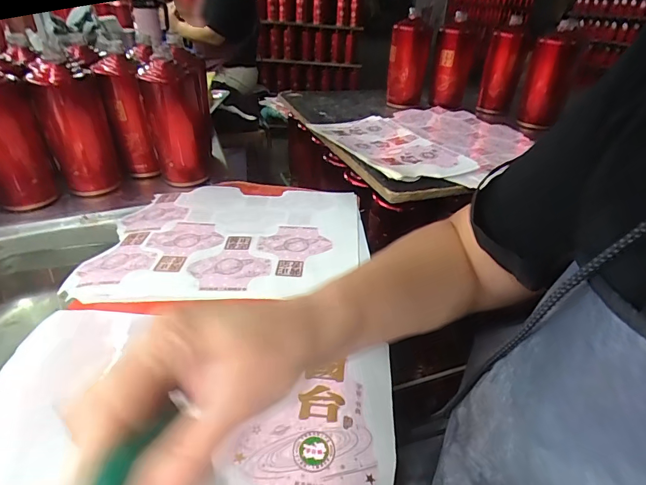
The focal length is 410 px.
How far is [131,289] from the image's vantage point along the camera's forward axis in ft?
1.36

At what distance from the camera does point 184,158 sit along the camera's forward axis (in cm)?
63.4

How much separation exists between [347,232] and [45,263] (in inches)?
15.60

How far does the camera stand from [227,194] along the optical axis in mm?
592

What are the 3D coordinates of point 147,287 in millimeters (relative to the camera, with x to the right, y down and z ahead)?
(-178, 46, 419)

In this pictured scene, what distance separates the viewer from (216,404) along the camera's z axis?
176mm

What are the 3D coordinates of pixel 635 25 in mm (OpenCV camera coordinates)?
(472, -328, 604)

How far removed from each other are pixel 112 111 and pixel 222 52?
0.76 m

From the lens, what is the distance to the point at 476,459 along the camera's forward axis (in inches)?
8.80

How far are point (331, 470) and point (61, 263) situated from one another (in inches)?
18.45

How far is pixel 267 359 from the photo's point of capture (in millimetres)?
193

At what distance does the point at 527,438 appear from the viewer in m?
0.19

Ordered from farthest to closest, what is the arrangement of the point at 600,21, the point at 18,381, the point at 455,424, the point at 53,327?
the point at 600,21, the point at 53,327, the point at 18,381, the point at 455,424

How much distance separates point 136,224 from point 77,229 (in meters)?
0.08

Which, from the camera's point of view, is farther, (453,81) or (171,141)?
(453,81)

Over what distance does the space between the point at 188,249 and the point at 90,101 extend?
280 millimetres

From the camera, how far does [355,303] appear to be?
24.9cm

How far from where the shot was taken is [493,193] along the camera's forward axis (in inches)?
11.79

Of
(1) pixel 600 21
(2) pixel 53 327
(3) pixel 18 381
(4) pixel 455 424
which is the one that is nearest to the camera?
(4) pixel 455 424

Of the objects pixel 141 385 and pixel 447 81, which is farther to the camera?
pixel 447 81

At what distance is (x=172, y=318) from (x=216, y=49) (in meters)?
1.17

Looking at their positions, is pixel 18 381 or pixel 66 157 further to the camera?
pixel 66 157

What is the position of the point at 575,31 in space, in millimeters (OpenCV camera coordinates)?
(437, -364, 695)
